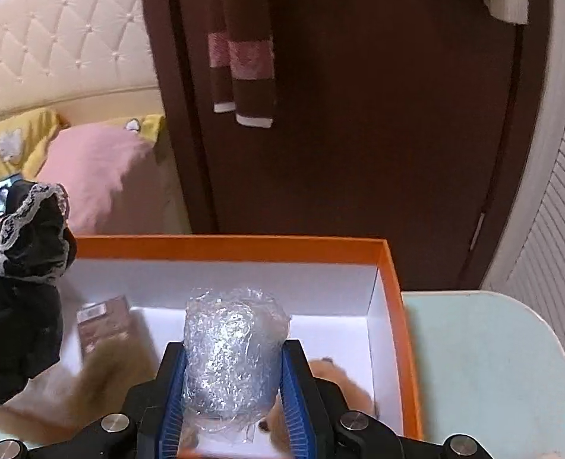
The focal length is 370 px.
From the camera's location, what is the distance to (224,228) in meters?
0.950

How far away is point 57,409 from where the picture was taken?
150 millimetres

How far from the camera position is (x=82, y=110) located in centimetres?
77.9

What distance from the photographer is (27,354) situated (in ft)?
0.357

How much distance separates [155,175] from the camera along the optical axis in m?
0.765

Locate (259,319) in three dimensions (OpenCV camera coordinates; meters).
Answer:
(-0.007, 0.027, 0.109)

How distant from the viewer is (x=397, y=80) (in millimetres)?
642

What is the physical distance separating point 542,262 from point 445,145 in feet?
1.061

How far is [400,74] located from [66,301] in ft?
2.165

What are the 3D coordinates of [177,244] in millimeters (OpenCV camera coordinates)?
(-63, 9, 214)

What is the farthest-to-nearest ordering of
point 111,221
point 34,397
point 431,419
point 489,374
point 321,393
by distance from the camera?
point 111,221 > point 489,374 > point 431,419 > point 34,397 > point 321,393

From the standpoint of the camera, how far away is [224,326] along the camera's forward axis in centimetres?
10.8

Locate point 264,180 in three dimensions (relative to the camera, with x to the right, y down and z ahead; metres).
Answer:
(-0.040, -0.112, 0.838)

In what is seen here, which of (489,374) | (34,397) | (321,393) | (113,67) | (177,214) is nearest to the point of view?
(321,393)

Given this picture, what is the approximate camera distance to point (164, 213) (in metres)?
0.819

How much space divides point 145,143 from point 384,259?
67.2cm

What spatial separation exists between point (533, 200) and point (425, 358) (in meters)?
0.668

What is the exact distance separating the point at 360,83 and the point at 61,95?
0.710 metres

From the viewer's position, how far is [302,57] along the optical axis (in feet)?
2.119

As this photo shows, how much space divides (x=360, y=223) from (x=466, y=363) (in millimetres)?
668

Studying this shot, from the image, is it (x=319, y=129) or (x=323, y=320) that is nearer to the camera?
(x=323, y=320)

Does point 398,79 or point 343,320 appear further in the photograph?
point 398,79

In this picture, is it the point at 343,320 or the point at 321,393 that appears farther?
the point at 343,320
